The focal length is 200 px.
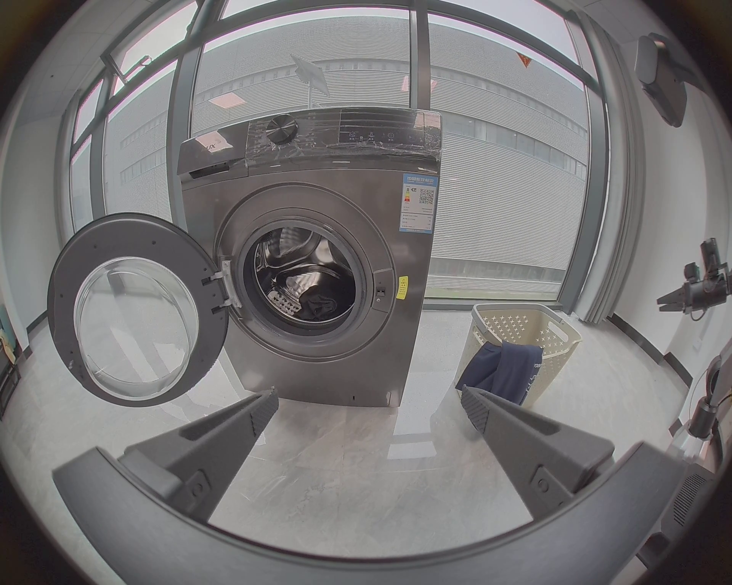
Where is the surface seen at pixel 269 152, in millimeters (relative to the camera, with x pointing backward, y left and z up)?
(-304, 182, 264)

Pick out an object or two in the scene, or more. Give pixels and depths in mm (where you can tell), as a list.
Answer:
- drum (305, 277)
- dark garment (312, 300): 594 mm

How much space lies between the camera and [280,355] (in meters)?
0.54

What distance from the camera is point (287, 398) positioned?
0.64 m

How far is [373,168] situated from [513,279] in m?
1.46

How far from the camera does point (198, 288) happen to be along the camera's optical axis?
36.7cm

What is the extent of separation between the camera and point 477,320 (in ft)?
1.86

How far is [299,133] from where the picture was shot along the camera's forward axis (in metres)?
0.29

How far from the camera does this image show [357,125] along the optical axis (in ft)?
0.94

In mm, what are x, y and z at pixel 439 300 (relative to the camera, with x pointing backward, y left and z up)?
(-1308, -501, -55)

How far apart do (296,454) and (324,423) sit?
13.8cm

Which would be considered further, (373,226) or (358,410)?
(358,410)

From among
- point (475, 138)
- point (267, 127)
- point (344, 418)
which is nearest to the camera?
point (267, 127)

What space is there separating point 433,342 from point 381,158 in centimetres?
89.5

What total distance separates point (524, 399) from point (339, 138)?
783mm

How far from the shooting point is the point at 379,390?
0.59m

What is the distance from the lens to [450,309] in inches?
50.40

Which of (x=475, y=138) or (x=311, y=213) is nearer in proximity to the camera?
(x=311, y=213)
